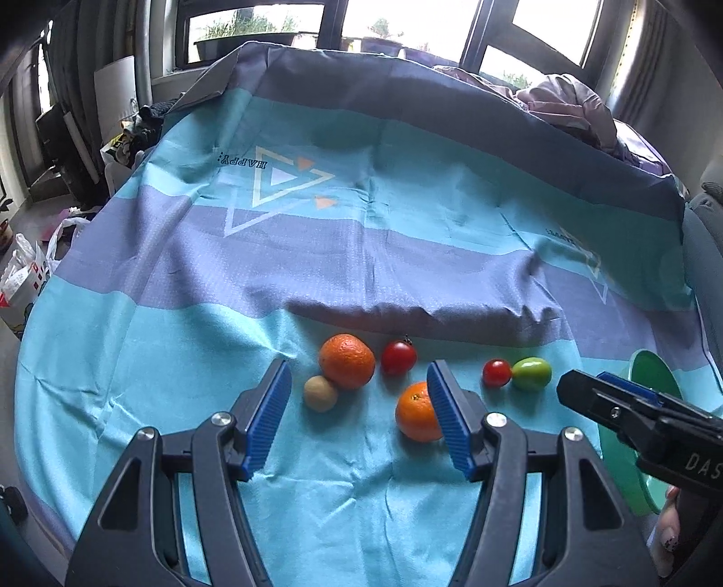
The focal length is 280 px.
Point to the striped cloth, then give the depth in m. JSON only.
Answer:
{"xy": [190, 343], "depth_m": 0.197}

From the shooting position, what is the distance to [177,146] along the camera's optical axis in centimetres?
32.3

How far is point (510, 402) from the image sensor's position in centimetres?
22.2

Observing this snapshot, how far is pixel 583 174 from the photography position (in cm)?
42.8

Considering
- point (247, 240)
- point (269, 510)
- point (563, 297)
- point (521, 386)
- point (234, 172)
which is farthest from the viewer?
point (234, 172)

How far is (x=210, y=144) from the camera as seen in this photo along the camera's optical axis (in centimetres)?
34.5

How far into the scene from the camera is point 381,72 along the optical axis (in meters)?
0.384

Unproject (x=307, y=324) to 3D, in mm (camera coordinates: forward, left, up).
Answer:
(217, 43, -23)

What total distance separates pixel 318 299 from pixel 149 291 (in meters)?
0.181

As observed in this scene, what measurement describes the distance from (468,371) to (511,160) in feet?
1.478

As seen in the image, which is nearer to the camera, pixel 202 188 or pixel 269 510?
pixel 269 510

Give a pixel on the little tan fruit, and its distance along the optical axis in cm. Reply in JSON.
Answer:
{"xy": [320, 393], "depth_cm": 18.4}

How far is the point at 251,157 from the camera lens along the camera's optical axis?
378mm

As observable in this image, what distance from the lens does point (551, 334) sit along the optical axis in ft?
0.810

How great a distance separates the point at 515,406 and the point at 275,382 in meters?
0.227

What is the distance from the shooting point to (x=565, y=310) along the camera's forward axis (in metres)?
0.310

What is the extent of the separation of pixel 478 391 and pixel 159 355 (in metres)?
0.284

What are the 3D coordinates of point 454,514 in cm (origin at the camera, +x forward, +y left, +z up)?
(15.2, -6.9, -16.4)

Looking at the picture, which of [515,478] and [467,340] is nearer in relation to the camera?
[515,478]
